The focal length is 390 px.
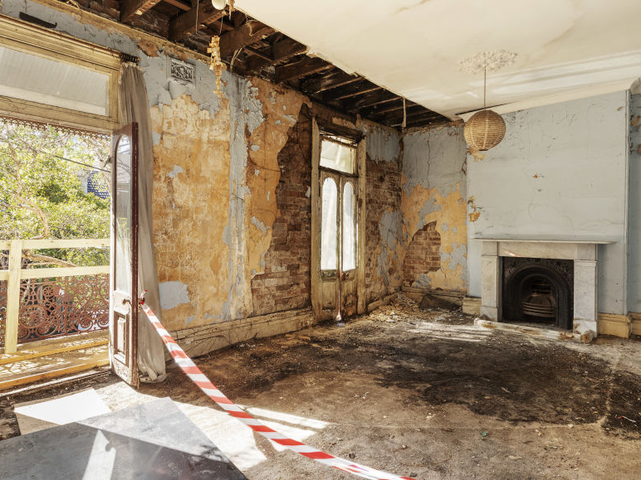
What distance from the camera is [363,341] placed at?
487cm

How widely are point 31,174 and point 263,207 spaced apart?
4.87m

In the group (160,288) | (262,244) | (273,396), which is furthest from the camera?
(262,244)

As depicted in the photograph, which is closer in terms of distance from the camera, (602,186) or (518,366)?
(518,366)

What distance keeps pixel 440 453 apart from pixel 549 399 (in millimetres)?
1386

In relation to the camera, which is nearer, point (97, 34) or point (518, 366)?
point (97, 34)

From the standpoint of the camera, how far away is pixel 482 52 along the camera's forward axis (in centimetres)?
416

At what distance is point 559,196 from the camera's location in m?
5.47

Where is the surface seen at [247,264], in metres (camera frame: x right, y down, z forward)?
(-0.89, 0.30, 4.64)

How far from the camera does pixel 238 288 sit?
454 cm

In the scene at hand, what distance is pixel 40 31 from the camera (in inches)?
116

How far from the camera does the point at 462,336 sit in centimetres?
515

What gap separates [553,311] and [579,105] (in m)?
2.76

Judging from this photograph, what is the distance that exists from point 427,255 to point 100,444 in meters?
6.22

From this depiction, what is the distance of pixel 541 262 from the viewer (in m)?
5.52

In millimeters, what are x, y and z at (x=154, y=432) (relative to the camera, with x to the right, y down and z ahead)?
(-810, 937, 1856)

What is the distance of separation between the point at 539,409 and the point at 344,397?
4.77 ft

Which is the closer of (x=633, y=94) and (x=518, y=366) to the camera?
(x=518, y=366)

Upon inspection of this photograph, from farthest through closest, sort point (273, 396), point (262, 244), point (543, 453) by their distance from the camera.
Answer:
point (262, 244) > point (273, 396) > point (543, 453)

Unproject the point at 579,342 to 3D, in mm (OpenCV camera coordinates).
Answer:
(3117, 1246, 4961)

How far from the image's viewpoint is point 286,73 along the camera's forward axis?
4.84m

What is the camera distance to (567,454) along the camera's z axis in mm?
2457

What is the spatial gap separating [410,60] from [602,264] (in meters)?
3.59
